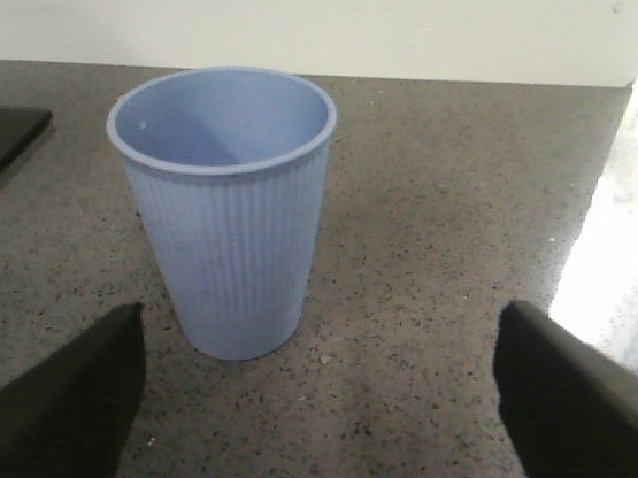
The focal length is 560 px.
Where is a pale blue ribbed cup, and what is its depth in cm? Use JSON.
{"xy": [223, 147], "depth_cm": 25.7}
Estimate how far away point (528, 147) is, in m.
0.405
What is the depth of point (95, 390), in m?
0.087
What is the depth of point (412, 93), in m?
0.468
